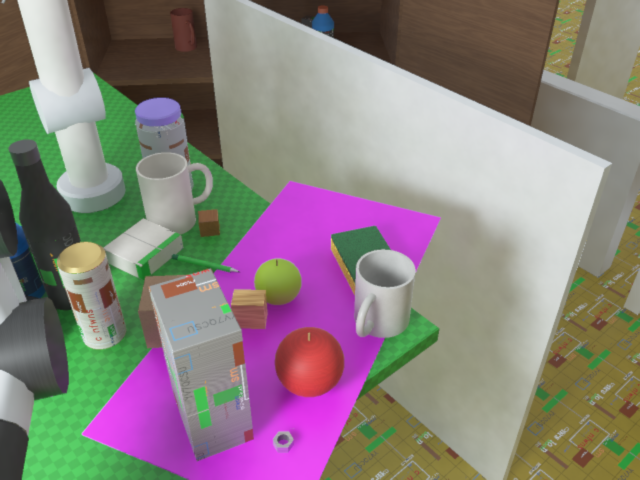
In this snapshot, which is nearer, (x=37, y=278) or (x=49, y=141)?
(x=37, y=278)

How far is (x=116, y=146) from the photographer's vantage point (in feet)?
3.841

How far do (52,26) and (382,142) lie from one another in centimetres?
63.3

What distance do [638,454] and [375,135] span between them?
0.985m

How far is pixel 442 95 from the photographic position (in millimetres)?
1085

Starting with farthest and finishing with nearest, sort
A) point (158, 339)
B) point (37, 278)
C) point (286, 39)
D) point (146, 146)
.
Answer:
1. point (286, 39)
2. point (146, 146)
3. point (37, 278)
4. point (158, 339)

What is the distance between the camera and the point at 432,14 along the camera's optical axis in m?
1.714

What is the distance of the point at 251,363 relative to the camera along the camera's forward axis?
2.554 ft

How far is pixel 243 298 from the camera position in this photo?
2.639 feet

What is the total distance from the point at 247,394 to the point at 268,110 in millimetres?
994

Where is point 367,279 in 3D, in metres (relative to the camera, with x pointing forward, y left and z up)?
(0.832, -0.061, -0.051)

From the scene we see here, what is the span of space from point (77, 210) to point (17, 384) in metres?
0.525

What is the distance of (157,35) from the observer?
2.082 m

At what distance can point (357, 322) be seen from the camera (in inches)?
29.76

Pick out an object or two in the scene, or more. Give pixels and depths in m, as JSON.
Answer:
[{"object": "nut", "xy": [283, 437], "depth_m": 0.695}]

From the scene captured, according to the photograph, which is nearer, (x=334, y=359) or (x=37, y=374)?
(x=37, y=374)

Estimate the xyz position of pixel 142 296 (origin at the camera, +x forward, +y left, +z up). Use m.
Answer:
(0.774, 0.212, -0.068)

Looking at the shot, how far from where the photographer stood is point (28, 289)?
84.8 cm
